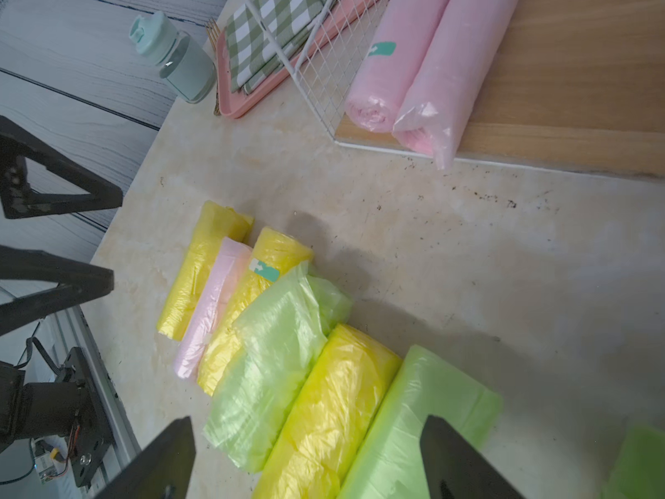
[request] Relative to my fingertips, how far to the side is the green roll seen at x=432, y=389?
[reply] The side offset from the fingertips to the green roll seen at x=432, y=389 works out to 2.5 in right.
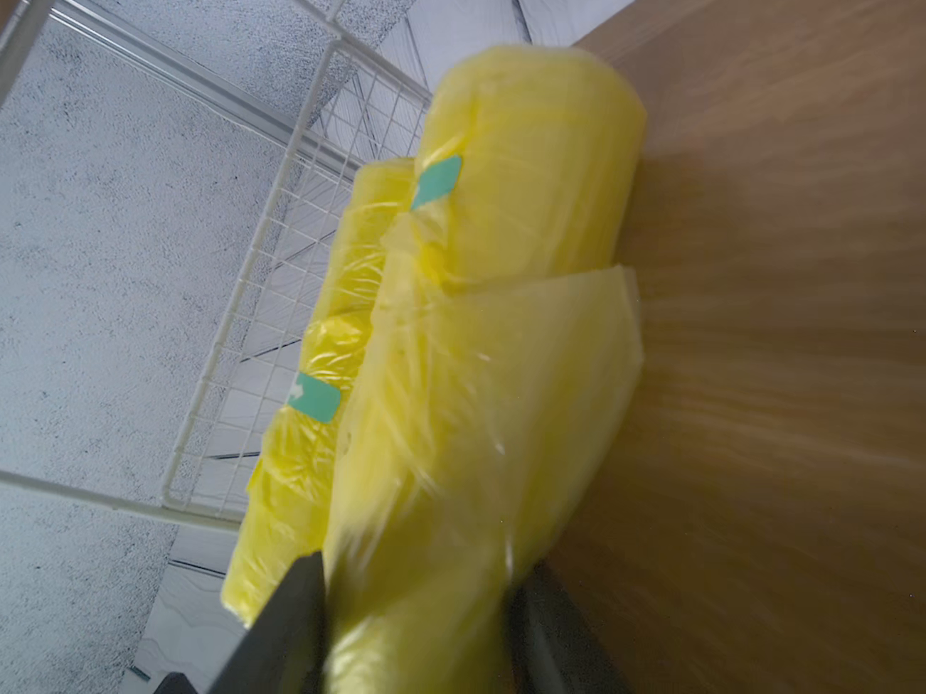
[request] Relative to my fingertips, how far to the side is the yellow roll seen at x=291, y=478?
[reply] The side offset from the fingertips to the yellow roll seen at x=291, y=478 works out to 1.5 in left.
